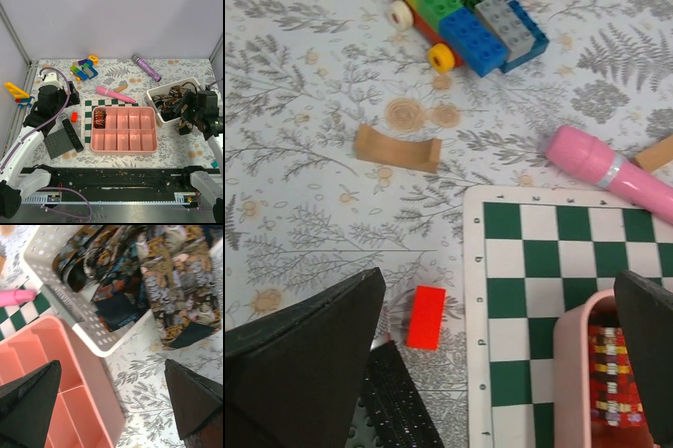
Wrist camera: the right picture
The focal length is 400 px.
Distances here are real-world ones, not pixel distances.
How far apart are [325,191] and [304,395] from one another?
0.979 ft

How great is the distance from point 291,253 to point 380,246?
0.241ft

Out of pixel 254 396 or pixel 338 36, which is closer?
pixel 254 396

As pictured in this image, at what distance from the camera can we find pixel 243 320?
13.34 inches

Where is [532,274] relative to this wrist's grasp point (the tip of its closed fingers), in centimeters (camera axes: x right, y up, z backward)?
(6.2, -2.8, -22.6)

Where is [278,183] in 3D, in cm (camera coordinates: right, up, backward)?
(-14.8, 3.6, -37.4)

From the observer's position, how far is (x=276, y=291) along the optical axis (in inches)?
13.69

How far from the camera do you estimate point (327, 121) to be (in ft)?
1.301

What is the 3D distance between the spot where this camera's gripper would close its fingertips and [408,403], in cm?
19.5

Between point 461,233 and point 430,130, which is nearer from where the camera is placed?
point 461,233

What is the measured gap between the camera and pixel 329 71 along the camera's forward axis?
413 millimetres

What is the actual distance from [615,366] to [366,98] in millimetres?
330

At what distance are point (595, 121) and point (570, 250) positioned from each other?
0.157 meters

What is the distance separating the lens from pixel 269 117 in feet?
1.285

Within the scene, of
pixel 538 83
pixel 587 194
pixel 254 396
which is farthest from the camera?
pixel 538 83

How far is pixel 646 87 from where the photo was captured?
0.459 metres

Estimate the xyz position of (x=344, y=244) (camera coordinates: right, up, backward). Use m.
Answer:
(-0.089, -0.018, -0.364)

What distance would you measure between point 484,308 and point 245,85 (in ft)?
0.991

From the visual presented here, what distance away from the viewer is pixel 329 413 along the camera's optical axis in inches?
4.27

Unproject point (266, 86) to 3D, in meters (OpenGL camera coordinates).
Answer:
(-0.169, 0.129, -0.400)

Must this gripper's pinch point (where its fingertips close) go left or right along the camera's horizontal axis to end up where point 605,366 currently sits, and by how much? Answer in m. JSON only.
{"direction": "right", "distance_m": 0.092}

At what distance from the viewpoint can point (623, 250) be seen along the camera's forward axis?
1.285 feet

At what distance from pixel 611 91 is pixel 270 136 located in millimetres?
365

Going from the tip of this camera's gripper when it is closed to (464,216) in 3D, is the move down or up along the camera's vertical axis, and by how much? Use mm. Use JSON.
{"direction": "up", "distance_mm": 27}

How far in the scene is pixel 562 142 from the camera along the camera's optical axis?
1.231ft

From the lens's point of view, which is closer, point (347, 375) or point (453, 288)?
point (347, 375)

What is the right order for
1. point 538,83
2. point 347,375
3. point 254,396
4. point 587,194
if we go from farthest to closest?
point 538,83 → point 587,194 → point 347,375 → point 254,396
